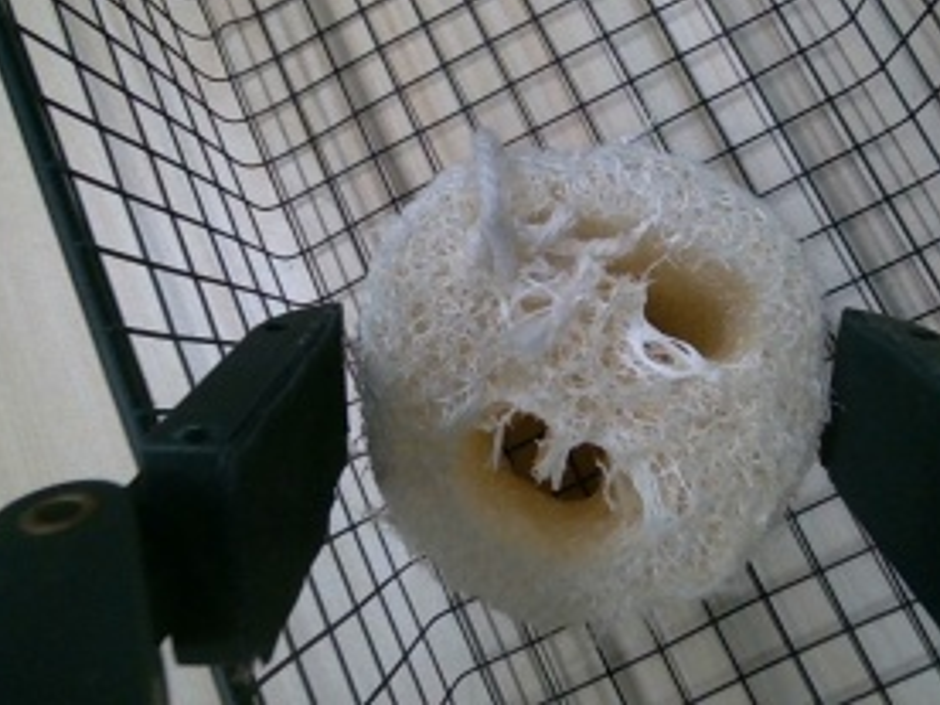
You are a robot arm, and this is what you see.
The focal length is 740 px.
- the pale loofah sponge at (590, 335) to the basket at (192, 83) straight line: 164 millimetres
